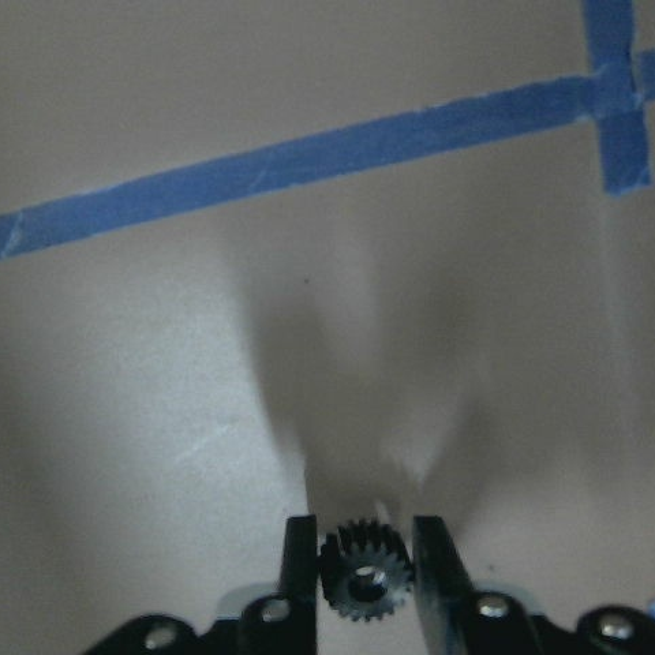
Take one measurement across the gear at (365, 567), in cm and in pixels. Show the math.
True size ≈ 2.1 cm
Opposite edges: (360, 522), (372, 616)
Size in the image = √((372 − 360)² + (616 − 522)²) = 95 px
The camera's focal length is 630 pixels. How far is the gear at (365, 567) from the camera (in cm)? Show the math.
Distance = focal length × true size ÷ size in the image = 630 × 2.1 ÷ 95 = 13.9 cm
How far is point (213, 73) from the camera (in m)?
0.138
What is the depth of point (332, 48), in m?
0.135
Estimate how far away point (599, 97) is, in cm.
13.2
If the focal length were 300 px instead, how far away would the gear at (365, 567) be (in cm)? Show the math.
Distance = focal length × true size ÷ size in the image = 300 × 2.1 ÷ 95 = 6.6 cm
